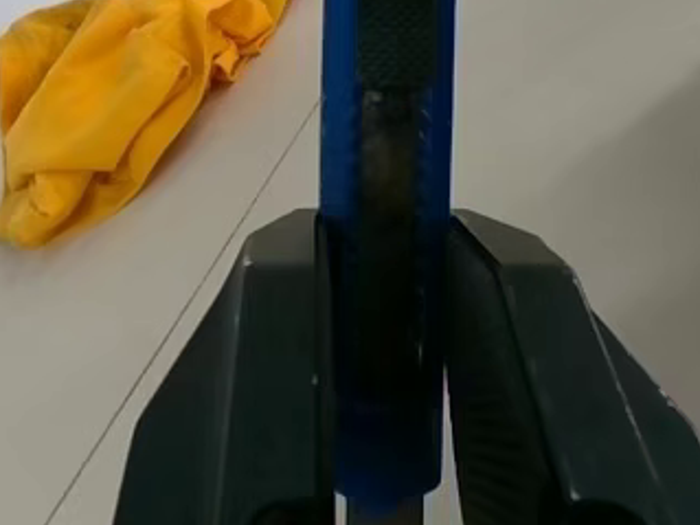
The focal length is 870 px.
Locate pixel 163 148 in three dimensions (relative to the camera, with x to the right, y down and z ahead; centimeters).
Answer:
(-8.9, -5.4, 40.4)

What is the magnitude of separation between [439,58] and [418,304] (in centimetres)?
2.5

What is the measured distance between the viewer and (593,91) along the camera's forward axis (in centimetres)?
23.9

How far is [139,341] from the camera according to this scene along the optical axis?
30.9cm

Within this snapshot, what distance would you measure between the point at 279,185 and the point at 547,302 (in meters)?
0.26

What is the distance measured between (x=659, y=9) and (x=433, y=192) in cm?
19.0

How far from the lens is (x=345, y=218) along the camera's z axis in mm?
89

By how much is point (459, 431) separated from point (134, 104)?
1.174 ft

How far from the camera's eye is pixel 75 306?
14.32 inches

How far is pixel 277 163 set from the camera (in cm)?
33.9

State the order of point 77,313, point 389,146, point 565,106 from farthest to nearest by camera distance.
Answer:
1. point 77,313
2. point 565,106
3. point 389,146

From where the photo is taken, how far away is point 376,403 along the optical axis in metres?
0.09

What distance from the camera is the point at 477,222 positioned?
0.09 m

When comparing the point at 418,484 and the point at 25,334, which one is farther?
the point at 25,334

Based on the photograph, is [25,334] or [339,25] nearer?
[339,25]

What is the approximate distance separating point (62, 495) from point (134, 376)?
0.04 meters

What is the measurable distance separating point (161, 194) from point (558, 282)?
333 millimetres

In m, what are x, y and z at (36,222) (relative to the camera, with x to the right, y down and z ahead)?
(-0.158, -0.020, 0.428)

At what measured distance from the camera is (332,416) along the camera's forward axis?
0.07 m

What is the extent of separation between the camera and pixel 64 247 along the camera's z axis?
1.388 feet

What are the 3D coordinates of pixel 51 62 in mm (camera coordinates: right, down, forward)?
(-180, -120, 504)

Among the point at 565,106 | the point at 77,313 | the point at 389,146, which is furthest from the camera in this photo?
the point at 77,313
